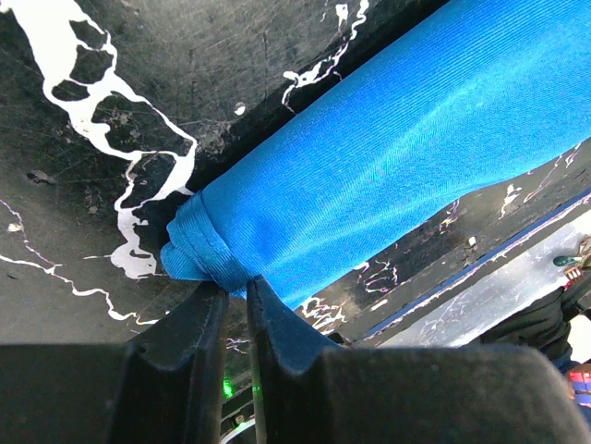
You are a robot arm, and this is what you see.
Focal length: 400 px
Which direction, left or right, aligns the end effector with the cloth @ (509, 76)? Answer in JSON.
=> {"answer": "right"}
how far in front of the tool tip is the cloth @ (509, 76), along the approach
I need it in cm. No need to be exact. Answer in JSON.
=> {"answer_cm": 1}
